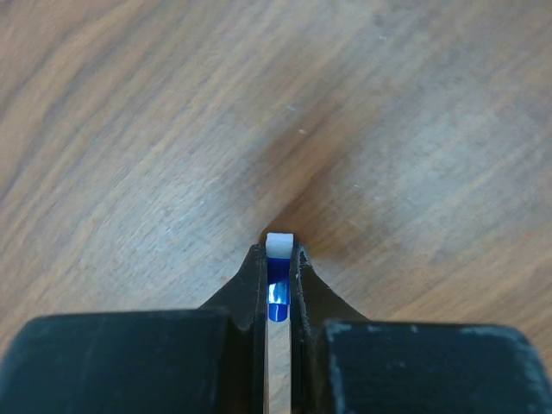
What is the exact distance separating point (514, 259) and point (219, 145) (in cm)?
13.6

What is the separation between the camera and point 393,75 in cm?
12.7

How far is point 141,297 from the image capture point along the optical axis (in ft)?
0.551

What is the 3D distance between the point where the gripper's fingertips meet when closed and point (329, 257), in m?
0.023

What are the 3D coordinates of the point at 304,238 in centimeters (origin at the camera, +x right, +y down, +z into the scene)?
(1.0, 1.2, 15.1)

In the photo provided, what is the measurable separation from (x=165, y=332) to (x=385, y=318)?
5.76 inches

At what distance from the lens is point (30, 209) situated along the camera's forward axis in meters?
0.157

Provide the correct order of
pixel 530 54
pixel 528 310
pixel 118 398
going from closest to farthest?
pixel 118 398 → pixel 530 54 → pixel 528 310

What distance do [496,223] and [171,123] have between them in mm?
142

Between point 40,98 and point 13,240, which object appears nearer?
point 40,98

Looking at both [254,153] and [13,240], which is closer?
[254,153]

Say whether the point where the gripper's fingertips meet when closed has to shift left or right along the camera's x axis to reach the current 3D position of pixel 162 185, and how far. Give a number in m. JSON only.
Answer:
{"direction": "left", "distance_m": 0.051}

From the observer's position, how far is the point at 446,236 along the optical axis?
0.145 meters

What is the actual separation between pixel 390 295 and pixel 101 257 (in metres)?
0.138

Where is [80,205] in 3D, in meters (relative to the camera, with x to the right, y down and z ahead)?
(-0.093, -0.003, 0.154)

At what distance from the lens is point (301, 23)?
0.406 ft

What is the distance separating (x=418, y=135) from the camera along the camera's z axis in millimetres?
133

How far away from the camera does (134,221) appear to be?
15.5cm

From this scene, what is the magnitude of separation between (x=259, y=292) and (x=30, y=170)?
12.8cm

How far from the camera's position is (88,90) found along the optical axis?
0.451 ft

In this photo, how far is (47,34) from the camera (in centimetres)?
13.2

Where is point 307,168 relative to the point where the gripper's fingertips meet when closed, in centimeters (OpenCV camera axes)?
(1.2, -3.6, -0.8)

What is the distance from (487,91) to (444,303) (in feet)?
0.302

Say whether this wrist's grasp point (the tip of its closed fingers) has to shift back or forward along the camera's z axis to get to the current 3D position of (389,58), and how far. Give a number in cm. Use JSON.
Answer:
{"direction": "back", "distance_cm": 2.4}

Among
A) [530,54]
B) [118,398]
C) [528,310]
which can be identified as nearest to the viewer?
[118,398]

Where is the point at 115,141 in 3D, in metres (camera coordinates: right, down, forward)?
(-0.072, -0.030, 0.144)

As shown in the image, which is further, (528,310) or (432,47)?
(528,310)
